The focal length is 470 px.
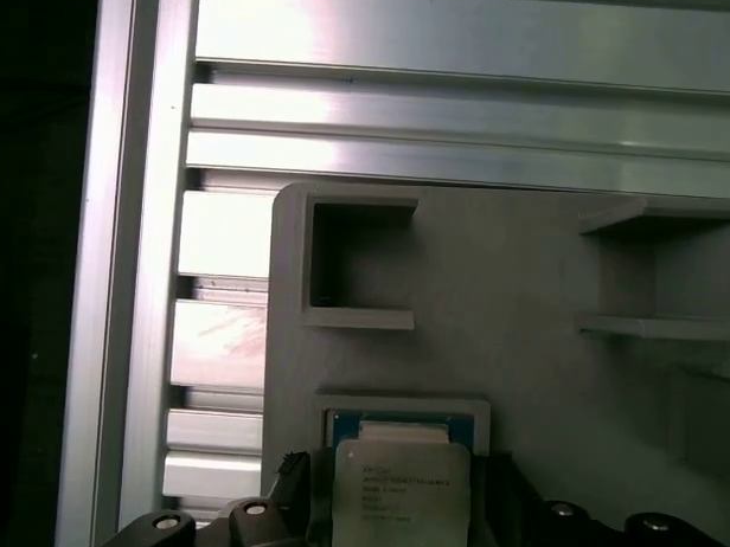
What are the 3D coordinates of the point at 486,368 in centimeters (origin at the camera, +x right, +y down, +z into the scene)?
(4.3, 3.3, 16.4)

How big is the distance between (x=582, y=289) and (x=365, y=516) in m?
0.10

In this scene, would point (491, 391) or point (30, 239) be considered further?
point (30, 239)

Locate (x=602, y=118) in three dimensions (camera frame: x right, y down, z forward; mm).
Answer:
(89, -58, 174)

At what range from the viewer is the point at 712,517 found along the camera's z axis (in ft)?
0.53

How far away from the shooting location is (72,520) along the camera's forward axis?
169mm

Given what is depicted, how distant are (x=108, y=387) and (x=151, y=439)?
25 mm

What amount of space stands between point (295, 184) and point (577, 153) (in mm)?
104

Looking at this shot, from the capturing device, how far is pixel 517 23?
17.4 cm

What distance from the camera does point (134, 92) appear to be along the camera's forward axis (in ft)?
0.58

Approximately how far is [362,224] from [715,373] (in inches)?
5.30

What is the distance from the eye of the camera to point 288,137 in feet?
0.57

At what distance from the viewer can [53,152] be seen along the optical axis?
3.314ft

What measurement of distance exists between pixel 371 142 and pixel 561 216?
7.3 cm

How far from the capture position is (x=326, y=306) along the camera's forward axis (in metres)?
0.16

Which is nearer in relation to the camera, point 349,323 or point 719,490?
point 349,323

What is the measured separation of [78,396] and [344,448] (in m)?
0.10

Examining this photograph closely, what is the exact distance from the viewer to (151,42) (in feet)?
0.58

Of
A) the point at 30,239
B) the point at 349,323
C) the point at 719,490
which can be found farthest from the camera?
the point at 30,239

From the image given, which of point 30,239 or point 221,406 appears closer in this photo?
point 221,406

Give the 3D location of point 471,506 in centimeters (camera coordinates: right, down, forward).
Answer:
(3.4, 7.4, 14.7)

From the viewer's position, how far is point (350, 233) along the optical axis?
6.58 inches

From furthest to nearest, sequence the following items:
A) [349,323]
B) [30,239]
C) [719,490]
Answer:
[30,239] > [719,490] > [349,323]
